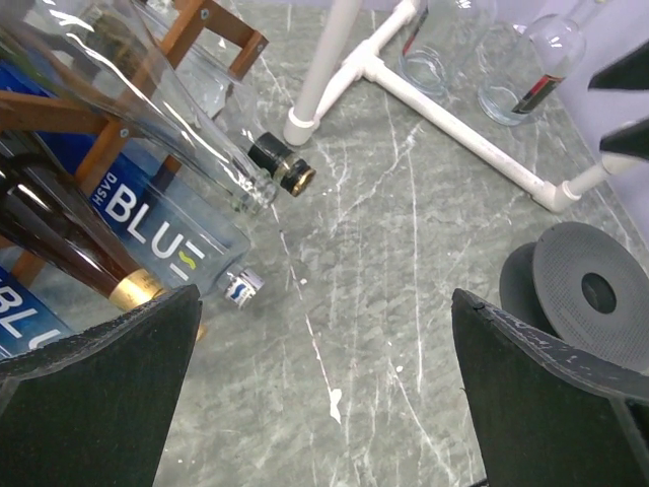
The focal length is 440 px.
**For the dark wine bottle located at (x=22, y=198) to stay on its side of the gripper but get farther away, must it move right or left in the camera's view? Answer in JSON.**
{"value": "left"}

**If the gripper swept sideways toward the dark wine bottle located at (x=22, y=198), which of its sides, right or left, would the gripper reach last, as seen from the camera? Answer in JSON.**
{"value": "left"}

